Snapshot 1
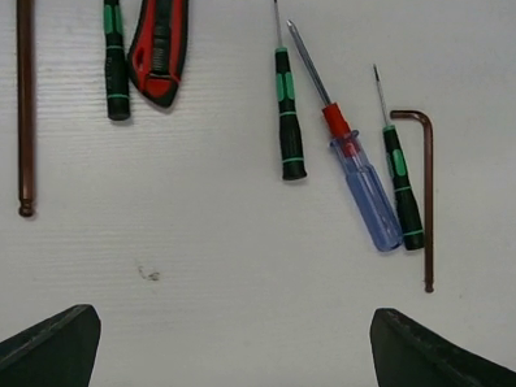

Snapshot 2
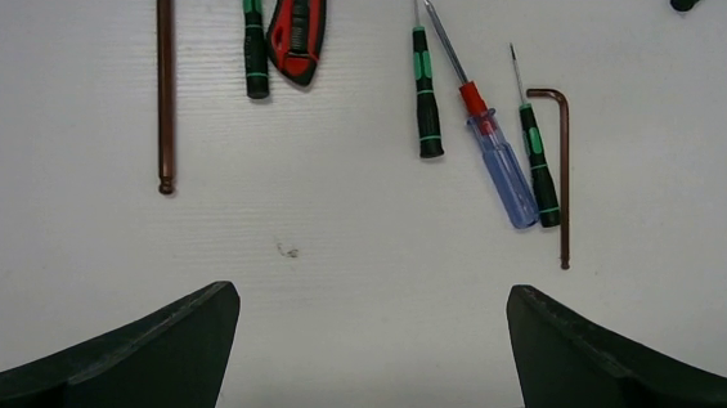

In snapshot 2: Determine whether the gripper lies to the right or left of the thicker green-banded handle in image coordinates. Left.
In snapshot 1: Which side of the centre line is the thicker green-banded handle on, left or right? Right.
